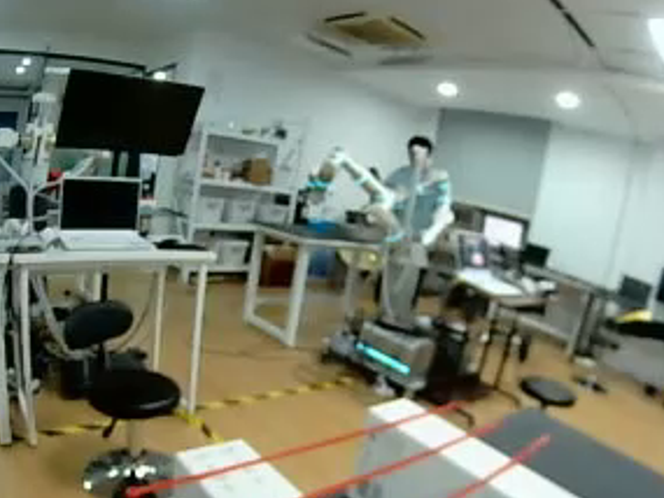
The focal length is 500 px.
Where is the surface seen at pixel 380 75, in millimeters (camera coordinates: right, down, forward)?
(547, -1968, 5297)

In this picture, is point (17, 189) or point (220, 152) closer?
point (17, 189)

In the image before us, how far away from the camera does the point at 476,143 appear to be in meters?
5.965

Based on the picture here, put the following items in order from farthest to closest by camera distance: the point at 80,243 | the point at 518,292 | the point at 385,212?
the point at 385,212
the point at 518,292
the point at 80,243

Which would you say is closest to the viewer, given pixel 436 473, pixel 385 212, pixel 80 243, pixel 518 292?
pixel 436 473

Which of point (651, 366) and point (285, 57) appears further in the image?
point (285, 57)

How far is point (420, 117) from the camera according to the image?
20.809ft

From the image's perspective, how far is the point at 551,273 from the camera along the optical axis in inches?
189.66

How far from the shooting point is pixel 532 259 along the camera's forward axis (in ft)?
17.090

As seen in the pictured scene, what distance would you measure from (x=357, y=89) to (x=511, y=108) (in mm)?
1784

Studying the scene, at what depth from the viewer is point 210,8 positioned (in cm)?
399.1

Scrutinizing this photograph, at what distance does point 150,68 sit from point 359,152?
2.679 m

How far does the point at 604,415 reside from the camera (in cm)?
317.4

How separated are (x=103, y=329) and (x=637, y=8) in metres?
3.234

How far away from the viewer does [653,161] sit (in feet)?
14.130

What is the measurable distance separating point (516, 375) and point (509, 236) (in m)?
2.257

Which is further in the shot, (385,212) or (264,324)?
(264,324)

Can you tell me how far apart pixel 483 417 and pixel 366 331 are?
86.8 cm

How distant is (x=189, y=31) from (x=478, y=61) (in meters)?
2.824

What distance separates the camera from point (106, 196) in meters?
1.924

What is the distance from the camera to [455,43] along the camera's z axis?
4.035m

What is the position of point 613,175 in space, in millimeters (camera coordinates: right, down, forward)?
(2968, -931, 4646)

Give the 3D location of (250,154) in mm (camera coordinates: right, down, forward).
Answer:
(-824, -999, 5036)
